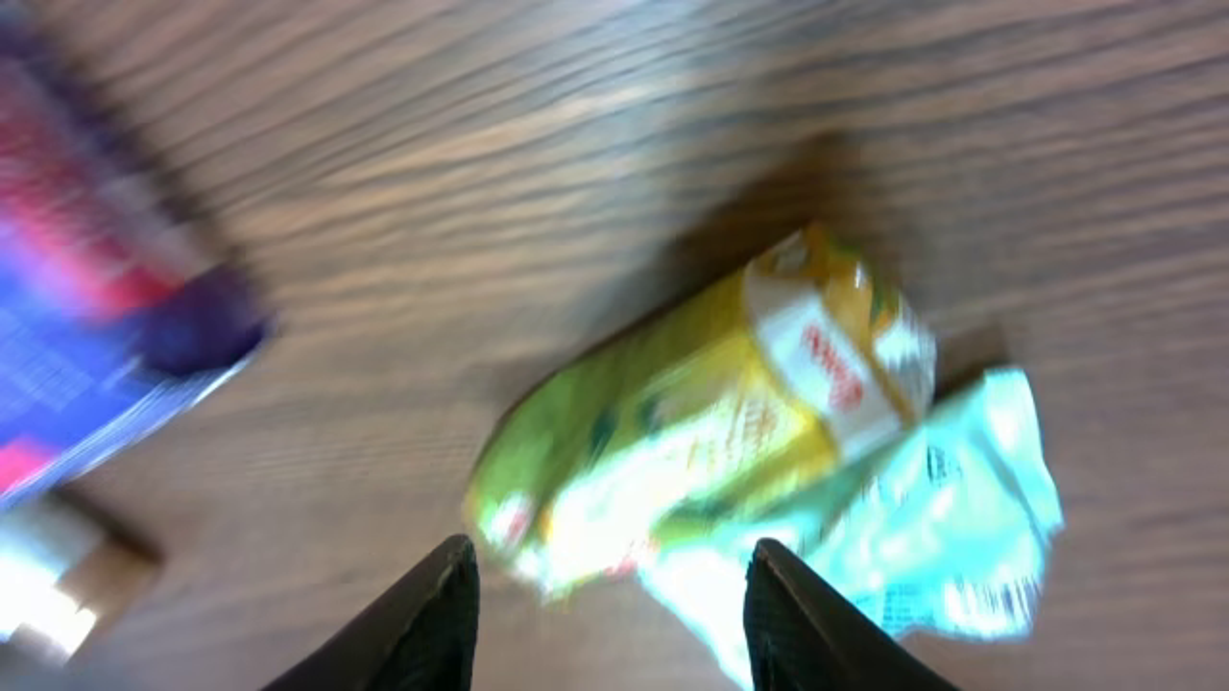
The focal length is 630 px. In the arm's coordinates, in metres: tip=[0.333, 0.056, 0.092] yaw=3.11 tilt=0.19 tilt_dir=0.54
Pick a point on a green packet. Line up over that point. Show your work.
Green packet: pixel (924, 528)
Where the gripper would land: (667, 278)
Error right in the image ≈ 0.078 m
Error up in the image ≈ -0.056 m
Image right, in the arm's axes = (cos(yaw), sin(yaw)) = (cos(3.11), sin(3.11)) = (-1.000, 0.032)
Image up, in the arm's axes = (-sin(yaw), cos(yaw)) = (-0.032, -1.000)
Move = error right × image right + error up × image up = 0.078 × (-1.000, 0.032) + (-0.056) × (-0.032, -1.000) = (-0.076, 0.058) m
Target = tip + move = (0.333, 0.056) + (-0.076, 0.058) = (0.257, 0.114) m
Distance to move = √((-0.076)² + 0.058²) = 0.096 m
Lined up to begin with (within 0.02 m)? 0.096 ≥ 0.02, so no
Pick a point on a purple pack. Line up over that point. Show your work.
Purple pack: pixel (129, 313)
Where the gripper would land: (667, 278)
Error right in the image ≈ -0.147 m
Error up in the image ≈ -0.003 m
Image right, in the arm's axes = (cos(yaw), sin(yaw)) = (cos(3.11), sin(3.11)) = (-1.000, 0.032)
Image up, in the arm's axes = (-sin(yaw), cos(yaw)) = (-0.032, -1.000)
Move = error right × image right + error up × image up = -0.147 × (-1.000, 0.032) + (-0.003) × (-0.032, -1.000) = (0.147, -0.002) m
Target = tip + move = (0.333, 0.056) + (0.147, -0.002) = (0.480, 0.054) m
Distance to move = √(0.147² + (-0.002)²) = 0.147 m
Lined up to begin with (within 0.02 m)? 0.147 ≥ 0.02, so no
